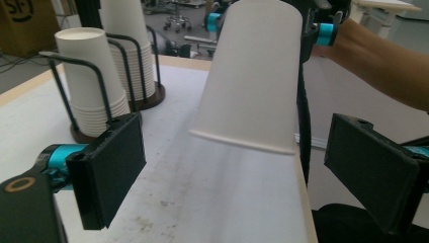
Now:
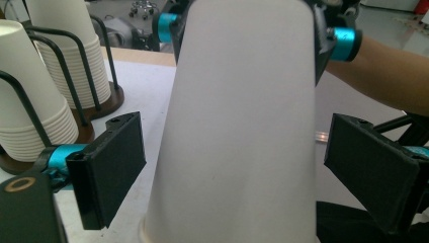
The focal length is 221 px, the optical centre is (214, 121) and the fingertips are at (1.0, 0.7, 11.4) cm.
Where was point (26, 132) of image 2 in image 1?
[99, 111]
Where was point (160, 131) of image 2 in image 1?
[192, 121]
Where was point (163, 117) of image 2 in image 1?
[195, 111]
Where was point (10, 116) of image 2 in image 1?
[89, 98]
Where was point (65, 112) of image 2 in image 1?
[123, 101]
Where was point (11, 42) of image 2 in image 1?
[95, 44]
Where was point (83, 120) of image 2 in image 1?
[134, 109]
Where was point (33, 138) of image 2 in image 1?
[103, 117]
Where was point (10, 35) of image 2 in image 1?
[95, 39]
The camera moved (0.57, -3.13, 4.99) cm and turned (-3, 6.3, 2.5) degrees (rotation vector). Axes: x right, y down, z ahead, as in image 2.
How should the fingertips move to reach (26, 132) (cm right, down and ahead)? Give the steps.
Match in image 1: (99, 111)
Lens distortion: small
With the camera's turn undone = (99, 111) rotated by (3, -6.3, -2.5) degrees = (65, 104)
Shift in x = 65 - 26 = 39 px
Pixels from centre = 65 - 214 = -149 px
Depth = (focal length · move right - pixels from centre · move ahead) / shift = (221 · 0.57 - (-149) · 4.99) / 39 = (125.97 - (-743.51)) / 39 = 869.48 / 39 = 22.3 cm
Right of the camera ≈ -19.2 cm
Down from the camera ≈ 1.1 cm
Offset = (right, down, depth) - fingertips = (-19.2, 1.1, 22.3) - (1.0, 0.7, 11.4) = (-20.2, 0.4, 10.9) cm
Between the fingers? no
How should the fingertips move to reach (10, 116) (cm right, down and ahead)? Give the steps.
Match in image 1: (89, 98)
Lens distortion: small
With the camera's turn undone = (89, 98) rotated by (3, -6.3, -2.5) degrees = (52, 91)
Shift in x = 52 - 10 = 42 px
Pixels from centre = 52 - 214 = -162 px
Depth = (focal length · move right - pixels from centre · move ahead) / shift = (221 · 0.57 - (-162) · 4.99) / 42 = (125.97 - (-808.38)) / 42 = 934.35 / 42 = 22.2 cm
Right of the camera ≈ -20.8 cm
Down from the camera ≈ -0.5 cm
Offset = (right, down, depth) - fingertips = (-20.8, -0.5, 22.2) - (1.0, 0.7, 11.4) = (-21.8, -1.2, 10.8) cm
Between the fingers? no
